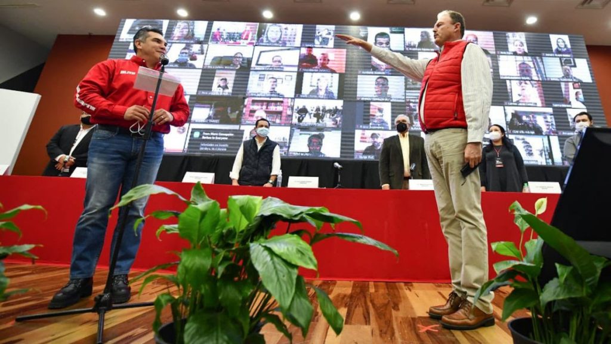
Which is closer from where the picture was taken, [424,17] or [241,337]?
[241,337]

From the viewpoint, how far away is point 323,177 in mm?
3979

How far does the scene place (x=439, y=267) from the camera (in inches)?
82.9

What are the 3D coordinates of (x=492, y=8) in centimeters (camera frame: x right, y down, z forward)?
(298, -261, 481)

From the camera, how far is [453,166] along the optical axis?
137cm

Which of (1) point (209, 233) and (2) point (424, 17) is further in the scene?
(2) point (424, 17)

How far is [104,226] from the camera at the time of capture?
142 centimetres

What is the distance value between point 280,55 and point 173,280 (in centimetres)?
448

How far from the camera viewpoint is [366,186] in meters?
3.92

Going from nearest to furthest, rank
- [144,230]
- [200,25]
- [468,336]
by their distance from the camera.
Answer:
[468,336] < [144,230] < [200,25]

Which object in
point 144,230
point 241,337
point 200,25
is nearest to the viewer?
point 241,337

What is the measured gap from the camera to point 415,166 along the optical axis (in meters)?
3.17

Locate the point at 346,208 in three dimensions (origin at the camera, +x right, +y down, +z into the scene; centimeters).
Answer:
(29, 26, 214)

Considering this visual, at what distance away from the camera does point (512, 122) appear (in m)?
4.15

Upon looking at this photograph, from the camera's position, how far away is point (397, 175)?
312 centimetres

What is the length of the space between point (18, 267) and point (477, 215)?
292 centimetres

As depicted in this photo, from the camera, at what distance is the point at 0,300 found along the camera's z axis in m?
0.52

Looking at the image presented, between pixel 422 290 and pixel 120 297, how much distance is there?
1.64 m

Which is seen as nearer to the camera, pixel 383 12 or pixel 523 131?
pixel 523 131

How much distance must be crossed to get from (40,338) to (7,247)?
62cm

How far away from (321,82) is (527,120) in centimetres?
288

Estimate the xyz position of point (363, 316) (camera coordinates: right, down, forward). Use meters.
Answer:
(0.25, 0.63, 1.32)

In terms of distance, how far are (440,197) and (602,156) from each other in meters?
0.88
